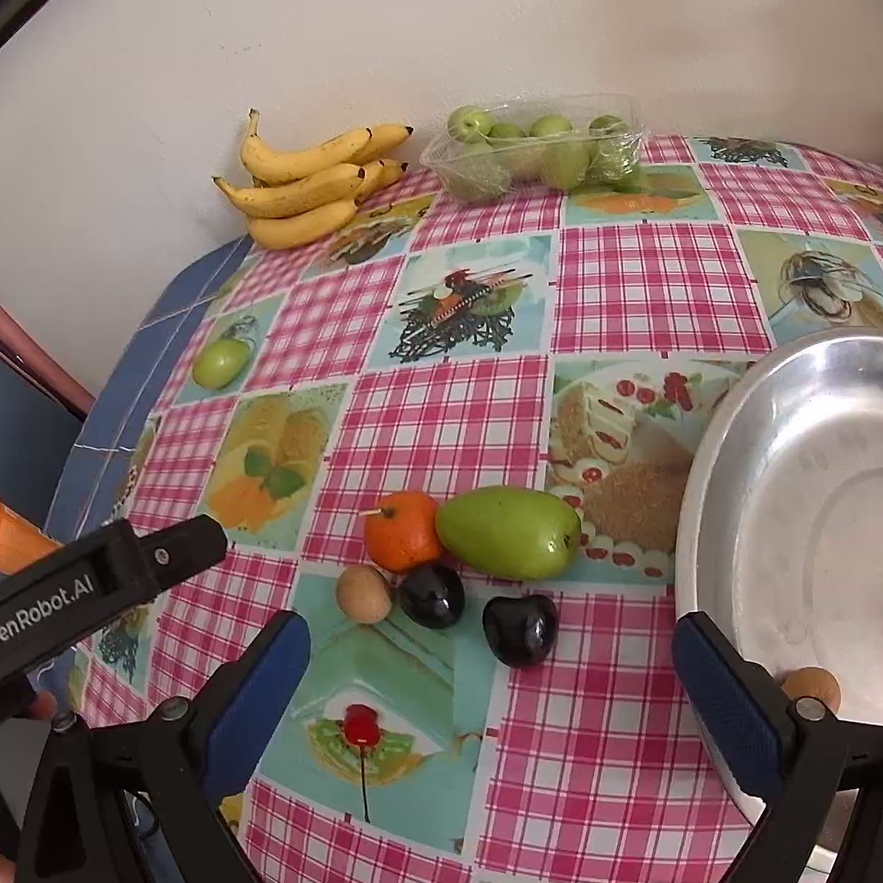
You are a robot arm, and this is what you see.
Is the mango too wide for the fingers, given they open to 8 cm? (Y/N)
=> N
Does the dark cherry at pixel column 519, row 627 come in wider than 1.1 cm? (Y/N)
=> Y
